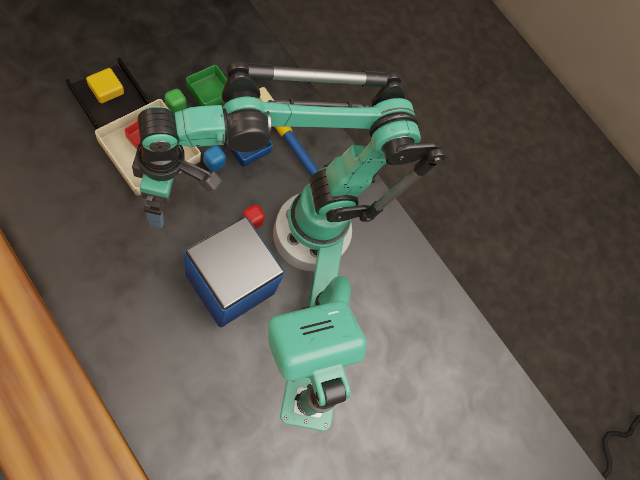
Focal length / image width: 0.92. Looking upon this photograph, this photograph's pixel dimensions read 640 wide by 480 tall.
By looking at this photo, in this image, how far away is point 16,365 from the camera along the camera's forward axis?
90.5 centimetres

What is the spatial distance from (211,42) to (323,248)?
1.733 feet

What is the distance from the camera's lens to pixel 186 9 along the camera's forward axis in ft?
4.096

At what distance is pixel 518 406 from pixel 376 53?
1.552 meters

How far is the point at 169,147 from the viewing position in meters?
0.664

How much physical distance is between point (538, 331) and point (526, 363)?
124 millimetres

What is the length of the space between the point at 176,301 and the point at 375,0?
1748 mm

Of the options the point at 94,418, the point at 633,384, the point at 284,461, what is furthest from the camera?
the point at 633,384

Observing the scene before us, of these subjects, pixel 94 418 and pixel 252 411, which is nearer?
pixel 94 418

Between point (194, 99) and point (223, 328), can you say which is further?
point (194, 99)

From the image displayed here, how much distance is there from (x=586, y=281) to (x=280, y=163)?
1.419m

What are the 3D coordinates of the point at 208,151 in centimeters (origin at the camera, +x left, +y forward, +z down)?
(20.8, 109.8, -16.5)

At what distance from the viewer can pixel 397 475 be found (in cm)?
101.3

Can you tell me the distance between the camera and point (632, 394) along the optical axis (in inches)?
78.17

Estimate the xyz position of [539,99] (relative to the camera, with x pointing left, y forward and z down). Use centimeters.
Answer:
(-87.3, 234.0, -55.9)

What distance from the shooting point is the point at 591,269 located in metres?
2.120

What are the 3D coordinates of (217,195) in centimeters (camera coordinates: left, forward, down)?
(19.5, 112.0, -8.5)

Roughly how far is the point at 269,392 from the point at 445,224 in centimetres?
121.3

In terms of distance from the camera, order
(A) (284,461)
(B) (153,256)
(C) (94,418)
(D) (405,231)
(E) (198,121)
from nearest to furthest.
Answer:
(E) (198,121)
(C) (94,418)
(A) (284,461)
(B) (153,256)
(D) (405,231)

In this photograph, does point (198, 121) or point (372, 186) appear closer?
point (198, 121)

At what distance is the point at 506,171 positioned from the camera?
2190mm

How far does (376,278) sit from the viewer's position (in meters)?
1.128

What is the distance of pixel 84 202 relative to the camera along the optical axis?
1.064 meters
